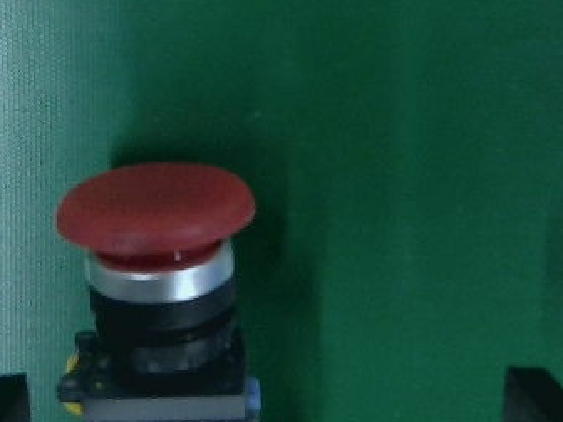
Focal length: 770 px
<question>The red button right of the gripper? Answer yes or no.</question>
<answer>no</answer>
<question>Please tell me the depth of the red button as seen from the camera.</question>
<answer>14.2 centimeters</answer>
